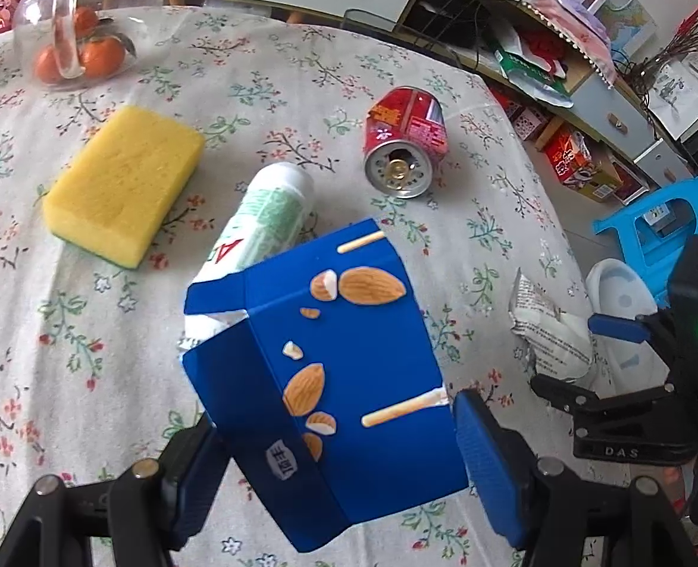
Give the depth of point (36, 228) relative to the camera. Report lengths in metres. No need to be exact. About 0.15 metres from the camera.
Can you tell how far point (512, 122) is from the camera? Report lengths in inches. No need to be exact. Point (512, 122) sits about 42 inches away.
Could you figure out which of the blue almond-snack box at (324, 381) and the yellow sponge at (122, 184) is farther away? I'd go with the yellow sponge.
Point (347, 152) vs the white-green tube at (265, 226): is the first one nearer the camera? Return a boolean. False
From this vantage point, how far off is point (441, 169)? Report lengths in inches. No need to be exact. Its depth is about 11 inches.
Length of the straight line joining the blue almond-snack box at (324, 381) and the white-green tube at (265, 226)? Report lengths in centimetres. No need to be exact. approx 9 centimetres
